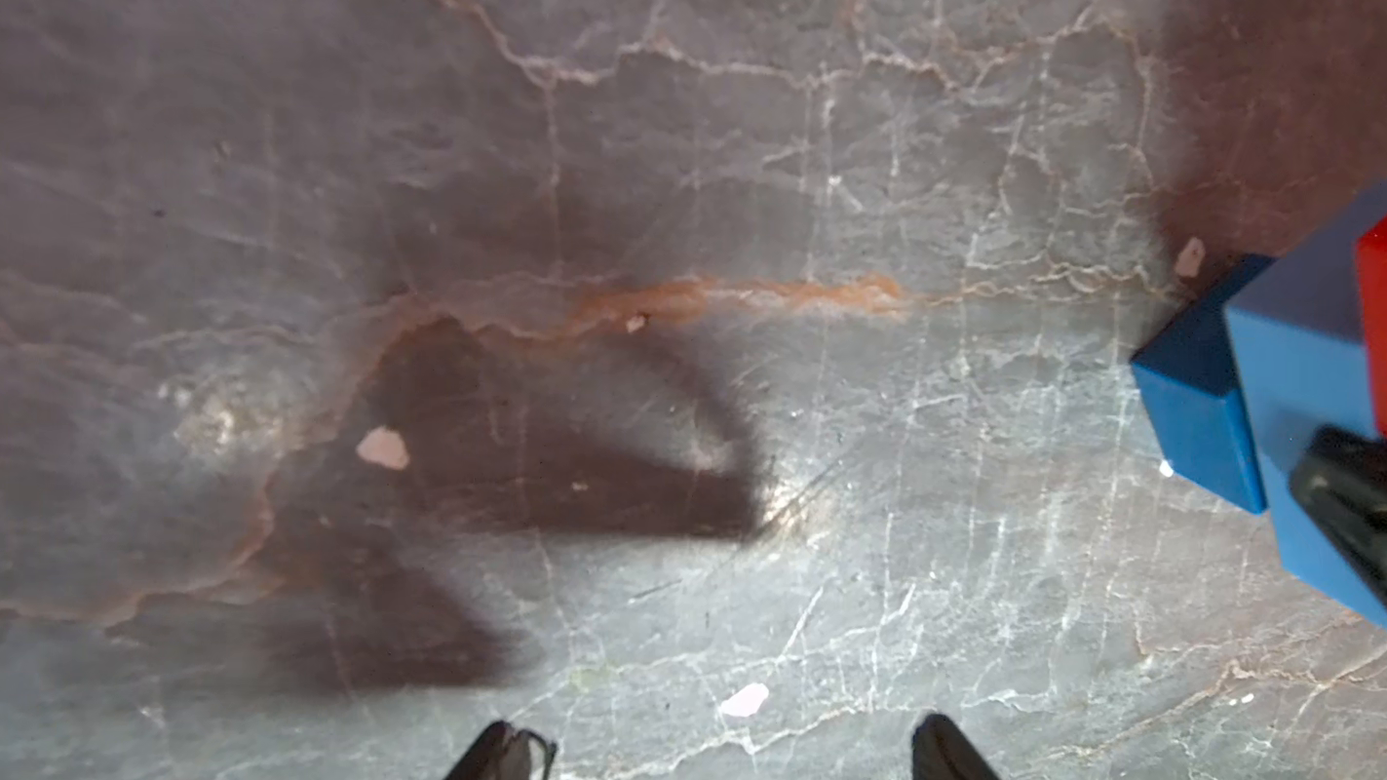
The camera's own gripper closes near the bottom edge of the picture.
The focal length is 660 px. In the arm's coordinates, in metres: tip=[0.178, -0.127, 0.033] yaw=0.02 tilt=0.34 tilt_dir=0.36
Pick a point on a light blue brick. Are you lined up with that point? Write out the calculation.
Light blue brick: at (1297, 405)
Going straight down, the gripper lands at: (677, 638)
Gap right in the image ≈ 0.090 m
Gap up in the image ≈ 0.043 m
Image right, in the arm's axes = (cos(yaw), sin(yaw)) = (cos(0.02), sin(0.02)) = (1.000, 0.020)
Image up, in the arm's axes = (-sin(yaw), cos(yaw)) = (-0.020, 1.000)
Move = gap right × image right + gap up × image up = 0.090 × (1.000, 0.020) + 0.043 × (-0.020, 1.000) = (0.089, 0.045) m
Target = tip + move = (0.178, -0.127) + (0.089, 0.045) = (0.267, -0.082) m
Length of the move = √(0.089² + 0.045²) = 0.100 m
Lined up (within 0.02 m)? 0.100 ≥ 0.02, so no
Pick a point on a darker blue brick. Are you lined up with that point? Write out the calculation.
Darker blue brick: at (1195, 395)
Going straight down, the gripper lands at: (677, 638)
Gap right in the image ≈ 0.093 m
Gap up in the image ≈ 0.038 m
Image right, in the arm's axes = (cos(yaw), sin(yaw)) = (cos(0.02), sin(0.02)) = (1.000, 0.020)
Image up, in the arm's axes = (-sin(yaw), cos(yaw)) = (-0.020, 1.000)
Move = gap right × image right + gap up × image up = 0.093 × (1.000, 0.020) + 0.038 × (-0.020, 1.000) = (0.092, 0.040) m
Target = tip + move = (0.178, -0.127) + (0.092, 0.040) = (0.270, -0.087) m
Length of the move = √(0.092² + 0.040²) = 0.100 m
Lined up (within 0.02 m)? 0.100 ≥ 0.02, so no
